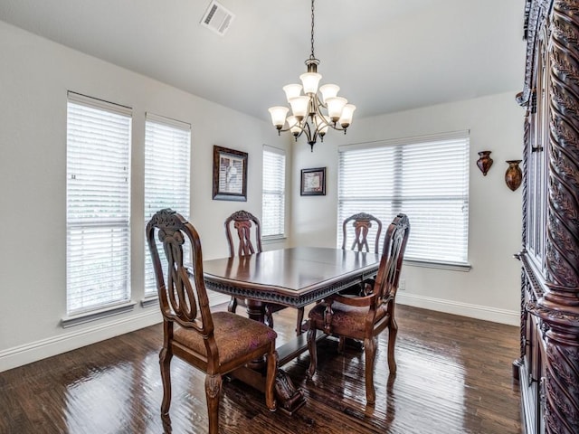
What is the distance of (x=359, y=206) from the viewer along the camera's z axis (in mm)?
4500

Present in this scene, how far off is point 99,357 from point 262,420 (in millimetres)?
1609

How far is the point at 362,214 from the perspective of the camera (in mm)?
3461

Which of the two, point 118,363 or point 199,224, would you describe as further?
point 199,224

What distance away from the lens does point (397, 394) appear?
2074mm

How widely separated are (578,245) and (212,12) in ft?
9.90

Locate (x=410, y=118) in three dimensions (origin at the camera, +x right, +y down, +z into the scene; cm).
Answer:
(159, -129, 404)

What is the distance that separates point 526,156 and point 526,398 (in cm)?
147

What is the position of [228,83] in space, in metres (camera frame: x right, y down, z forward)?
(-0.72, -1.57, 3.61)

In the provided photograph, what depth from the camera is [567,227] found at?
2.54 ft

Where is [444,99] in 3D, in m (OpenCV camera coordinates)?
(1.88, -1.42, 3.73)

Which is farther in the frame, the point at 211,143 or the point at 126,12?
the point at 211,143

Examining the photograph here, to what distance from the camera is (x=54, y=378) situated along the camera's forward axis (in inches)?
87.7

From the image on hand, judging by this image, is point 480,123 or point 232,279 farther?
point 480,123

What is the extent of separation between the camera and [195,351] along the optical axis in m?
1.63

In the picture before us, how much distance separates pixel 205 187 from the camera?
3826mm

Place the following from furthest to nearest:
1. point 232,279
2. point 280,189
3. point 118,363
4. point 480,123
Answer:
1. point 280,189
2. point 480,123
3. point 118,363
4. point 232,279

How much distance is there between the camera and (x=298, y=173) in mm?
5113

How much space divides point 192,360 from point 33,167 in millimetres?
2073

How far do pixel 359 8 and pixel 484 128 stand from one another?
1991mm

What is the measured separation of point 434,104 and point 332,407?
3.58 m

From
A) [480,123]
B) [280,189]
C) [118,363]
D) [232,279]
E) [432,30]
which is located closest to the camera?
[232,279]

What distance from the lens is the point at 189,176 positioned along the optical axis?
363 cm
